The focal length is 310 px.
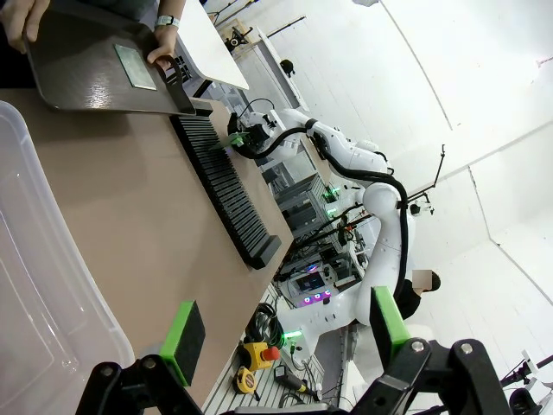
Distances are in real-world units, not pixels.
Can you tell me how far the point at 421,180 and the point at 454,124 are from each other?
36.62 inches

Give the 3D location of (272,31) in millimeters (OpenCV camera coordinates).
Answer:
(-60, -2565, 3934)

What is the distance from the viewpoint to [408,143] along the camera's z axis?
3.997m

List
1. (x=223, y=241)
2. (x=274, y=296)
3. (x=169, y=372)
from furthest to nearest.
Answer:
1. (x=274, y=296)
2. (x=223, y=241)
3. (x=169, y=372)

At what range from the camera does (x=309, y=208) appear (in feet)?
9.388

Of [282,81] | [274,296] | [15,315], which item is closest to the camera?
[15,315]

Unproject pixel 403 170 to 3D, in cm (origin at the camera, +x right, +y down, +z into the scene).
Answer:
(179.2, -58.8, 414.2)

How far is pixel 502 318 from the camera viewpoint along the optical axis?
8.371 ft

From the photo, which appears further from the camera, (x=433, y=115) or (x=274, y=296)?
(x=433, y=115)

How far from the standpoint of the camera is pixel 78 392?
0.274 m

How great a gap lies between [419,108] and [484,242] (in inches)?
88.32

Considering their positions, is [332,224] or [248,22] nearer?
[332,224]

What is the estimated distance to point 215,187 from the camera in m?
0.775

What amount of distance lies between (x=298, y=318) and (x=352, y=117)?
3.612 m

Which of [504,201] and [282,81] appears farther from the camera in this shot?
[504,201]

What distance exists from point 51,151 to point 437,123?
4404 mm

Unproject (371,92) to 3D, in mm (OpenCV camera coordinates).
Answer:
(1288, -1628, 3892)

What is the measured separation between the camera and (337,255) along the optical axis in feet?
9.020

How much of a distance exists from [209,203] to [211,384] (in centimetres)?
42.1

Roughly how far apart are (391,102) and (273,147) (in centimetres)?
354.6

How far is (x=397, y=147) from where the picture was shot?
13.315ft

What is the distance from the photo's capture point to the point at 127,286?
42.9 cm

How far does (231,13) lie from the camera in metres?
3.751
